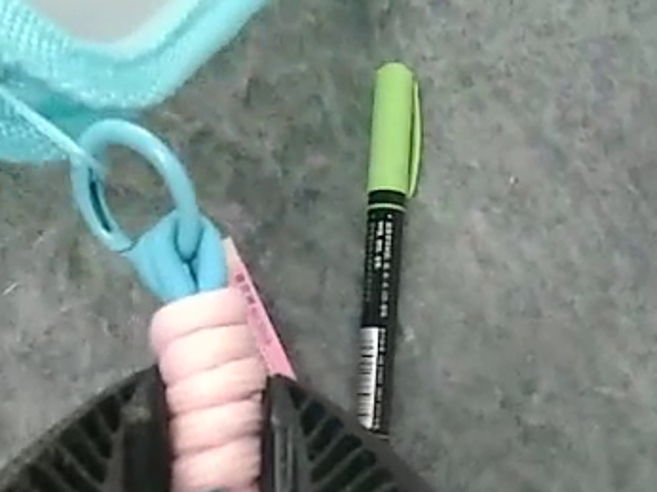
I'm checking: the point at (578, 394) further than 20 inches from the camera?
No.
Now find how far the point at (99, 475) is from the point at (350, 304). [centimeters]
About 15.2 centimeters.
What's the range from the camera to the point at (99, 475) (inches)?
About 4.2 inches.
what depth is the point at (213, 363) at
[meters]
About 0.131 meters.
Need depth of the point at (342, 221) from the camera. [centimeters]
About 26.0 centimeters.
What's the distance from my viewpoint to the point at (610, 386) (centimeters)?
About 27.1 centimeters.
